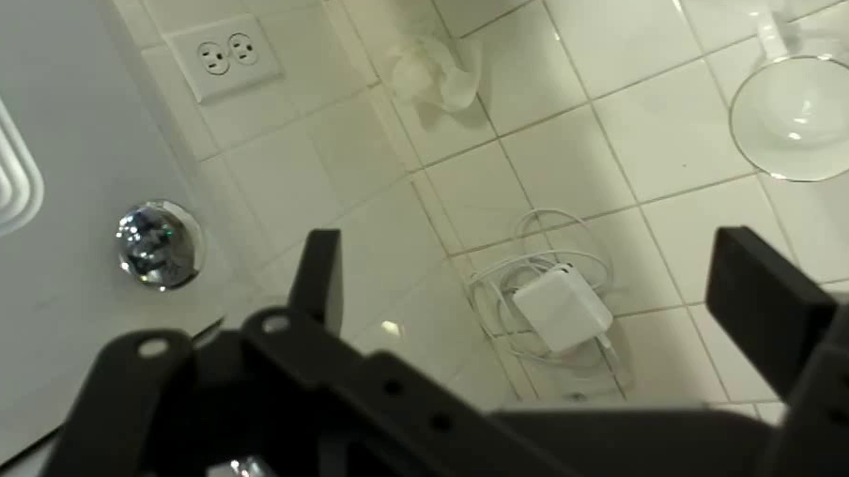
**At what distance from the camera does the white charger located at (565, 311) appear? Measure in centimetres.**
The camera is 72 cm from the white charger located at (565, 311).

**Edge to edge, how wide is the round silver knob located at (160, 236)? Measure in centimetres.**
That'd be about 3 cm.

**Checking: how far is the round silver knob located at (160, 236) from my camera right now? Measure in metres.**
About 0.23 m.

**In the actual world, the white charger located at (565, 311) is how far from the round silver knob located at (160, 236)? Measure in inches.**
Approximately 22 in.

